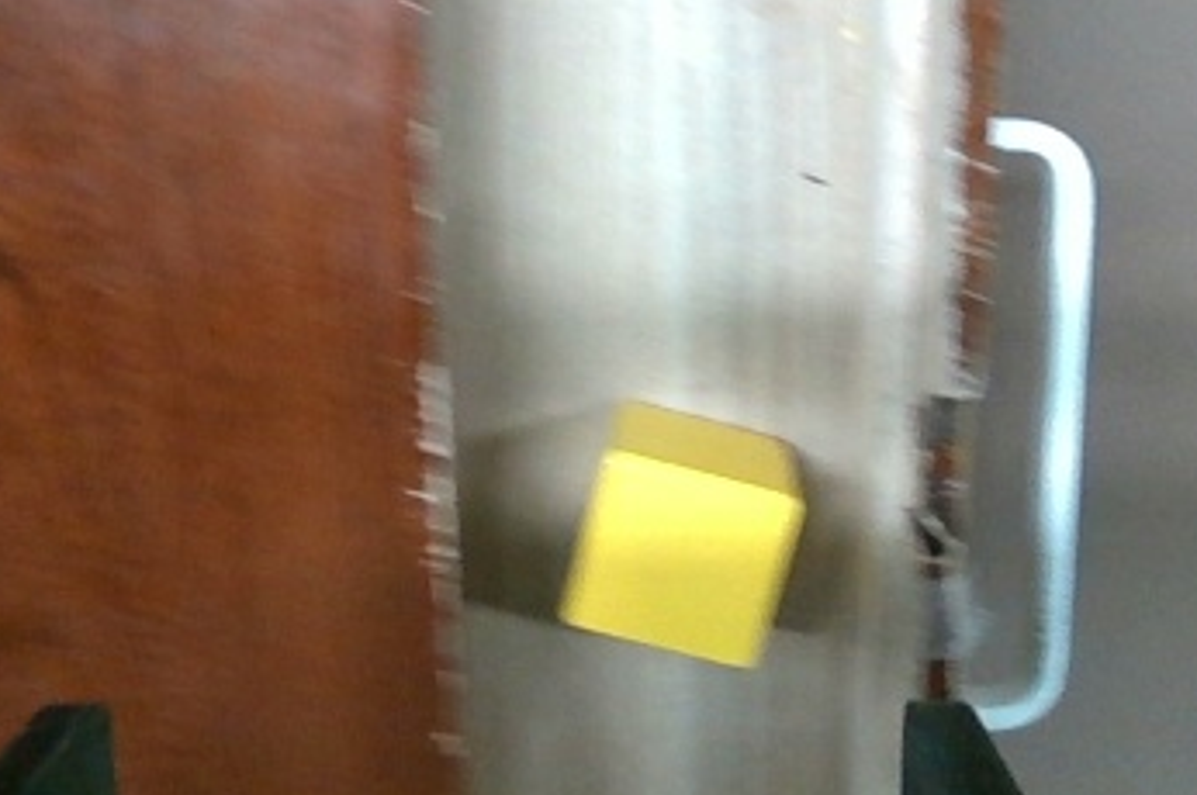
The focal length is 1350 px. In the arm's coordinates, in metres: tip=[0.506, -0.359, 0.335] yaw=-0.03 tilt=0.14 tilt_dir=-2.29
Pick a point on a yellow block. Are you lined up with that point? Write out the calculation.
Yellow block: at (697, 509)
Going straight down, the gripper lands at: (629, 298)
Offset right in the picture: about 0.019 m
Offset up in the picture: about -0.042 m
Picture right, in the arm's axes = (cos(yaw), sin(yaw)) = (cos(-0.03), sin(-0.03)) = (1.000, -0.030)
Picture up, in the arm's axes = (-sin(yaw), cos(yaw)) = (0.030, 1.000)
Move = offset right * picture right + offset up * picture up = 0.019 * (1.000, -0.030) + (-0.042) * (0.030, 1.000) = (0.018, -0.043) m
Target = tip + move = (0.506, -0.359) + (0.018, -0.043) = (0.524, -0.402) m
Length of the move = sqrt(0.018^2 + (-0.043)^2) = 0.047 m
Lined up (within 0.02 m)? 0.047 >= 0.02, so no
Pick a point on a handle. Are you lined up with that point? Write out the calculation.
Handle: at (1011, 706)
Going straight down, the gripper lands at: (629, 298)
Offset right in the picture: about 0.105 m
Offset up in the picture: about -0.110 m
Picture right, in the arm's axes = (cos(yaw), sin(yaw)) = (cos(-0.03), sin(-0.03)) = (1.000, -0.030)
Picture up, in the arm's axes = (-sin(yaw), cos(yaw)) = (0.030, 1.000)
Move = offset right * picture right + offset up * picture up = 0.105 * (1.000, -0.030) + (-0.110) * (0.030, 1.000) = (0.102, -0.113) m
Target = tip + move = (0.506, -0.359) + (0.102, -0.113) = (0.608, -0.472) m
Length of the move = sqrt(0.102^2 + (-0.113)^2) = 0.152 m
Lined up (within 0.02 m)? 0.152 >= 0.02, so no
